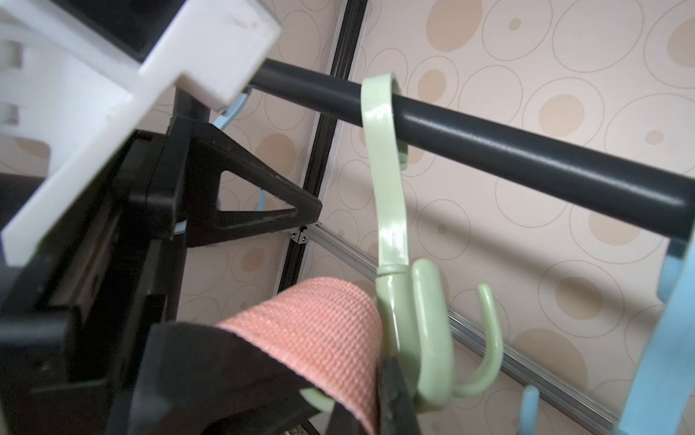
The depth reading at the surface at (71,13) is 3 inches.
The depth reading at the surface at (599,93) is 16 inches.
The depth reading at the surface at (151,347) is 3 inches.
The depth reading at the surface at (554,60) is 17 inches.
